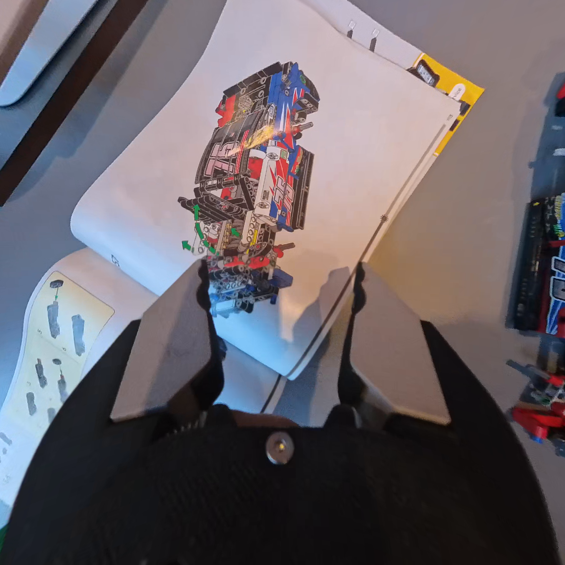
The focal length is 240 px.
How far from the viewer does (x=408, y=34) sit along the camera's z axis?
17.7 cm

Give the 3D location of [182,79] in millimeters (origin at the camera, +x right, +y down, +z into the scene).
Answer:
(-81, -164, 191)

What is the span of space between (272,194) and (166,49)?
0.481 ft

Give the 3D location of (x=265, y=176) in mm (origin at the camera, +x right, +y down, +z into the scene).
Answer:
(-13, -83, 186)

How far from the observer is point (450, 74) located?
176 mm

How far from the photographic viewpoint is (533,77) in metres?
0.172

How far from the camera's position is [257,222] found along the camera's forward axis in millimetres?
178

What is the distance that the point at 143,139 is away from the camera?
6.95 inches

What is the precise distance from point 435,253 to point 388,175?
7.1cm

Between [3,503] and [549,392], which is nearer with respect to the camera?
[549,392]

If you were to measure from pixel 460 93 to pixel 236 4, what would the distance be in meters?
0.182

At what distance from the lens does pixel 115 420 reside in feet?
0.191

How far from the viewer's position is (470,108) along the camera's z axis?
0.580ft

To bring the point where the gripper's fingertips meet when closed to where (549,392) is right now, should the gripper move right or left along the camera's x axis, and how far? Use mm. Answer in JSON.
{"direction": "right", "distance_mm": 196}

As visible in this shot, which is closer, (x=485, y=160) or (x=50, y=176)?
(x=485, y=160)

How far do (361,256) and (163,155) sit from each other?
0.169 metres

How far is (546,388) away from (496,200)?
0.151 meters

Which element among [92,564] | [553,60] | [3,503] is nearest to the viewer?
[92,564]

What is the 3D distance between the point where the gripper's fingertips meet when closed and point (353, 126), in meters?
0.122

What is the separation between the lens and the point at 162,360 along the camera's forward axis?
7.3 cm

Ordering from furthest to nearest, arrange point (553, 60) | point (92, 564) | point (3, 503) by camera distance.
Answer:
point (3, 503) → point (553, 60) → point (92, 564)

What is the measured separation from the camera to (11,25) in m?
0.123

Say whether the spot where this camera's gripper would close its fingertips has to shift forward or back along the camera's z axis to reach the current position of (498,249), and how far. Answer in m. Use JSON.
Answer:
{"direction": "forward", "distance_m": 0.030}

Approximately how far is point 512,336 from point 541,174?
0.403ft

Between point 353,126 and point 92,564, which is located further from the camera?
point 353,126

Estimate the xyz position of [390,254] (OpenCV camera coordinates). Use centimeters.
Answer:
(8.6, -2.3, 18.9)

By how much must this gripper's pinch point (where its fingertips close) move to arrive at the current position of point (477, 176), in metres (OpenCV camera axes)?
(0.148, -0.065, 0.028)
